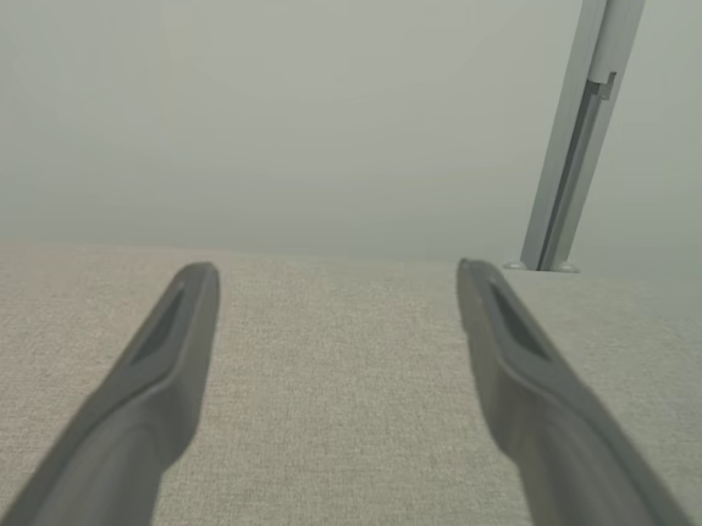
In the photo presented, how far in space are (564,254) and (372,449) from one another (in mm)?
612

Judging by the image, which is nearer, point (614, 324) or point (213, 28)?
point (614, 324)

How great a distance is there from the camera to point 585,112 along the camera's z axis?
0.759 metres

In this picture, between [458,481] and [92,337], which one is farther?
[92,337]

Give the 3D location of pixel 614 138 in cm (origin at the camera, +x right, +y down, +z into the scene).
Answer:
(34.1, -16.1, 76.9)

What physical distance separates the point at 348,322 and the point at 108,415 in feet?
1.070

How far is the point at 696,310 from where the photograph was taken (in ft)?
1.523

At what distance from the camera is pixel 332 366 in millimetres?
348

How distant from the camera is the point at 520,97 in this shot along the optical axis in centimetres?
73.5

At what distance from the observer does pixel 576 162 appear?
2.561 feet

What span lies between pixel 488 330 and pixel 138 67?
0.675 m

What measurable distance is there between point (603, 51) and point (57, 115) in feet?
2.163

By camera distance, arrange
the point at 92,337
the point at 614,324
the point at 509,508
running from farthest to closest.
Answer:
1. the point at 614,324
2. the point at 92,337
3. the point at 509,508

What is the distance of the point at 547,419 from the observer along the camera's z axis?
75mm

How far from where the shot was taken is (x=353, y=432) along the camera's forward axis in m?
0.303

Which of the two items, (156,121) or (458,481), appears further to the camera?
(156,121)

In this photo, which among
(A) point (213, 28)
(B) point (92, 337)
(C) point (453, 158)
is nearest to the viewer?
(B) point (92, 337)

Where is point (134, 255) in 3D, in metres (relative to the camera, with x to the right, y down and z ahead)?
(-0.171, -0.006, 0.476)

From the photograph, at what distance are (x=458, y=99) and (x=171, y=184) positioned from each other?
36.7cm

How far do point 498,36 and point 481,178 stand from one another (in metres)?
0.175

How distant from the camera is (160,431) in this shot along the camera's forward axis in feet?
0.258

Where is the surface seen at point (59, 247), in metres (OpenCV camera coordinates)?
(-0.233, -0.013, 0.477)

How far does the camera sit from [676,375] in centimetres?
37.2
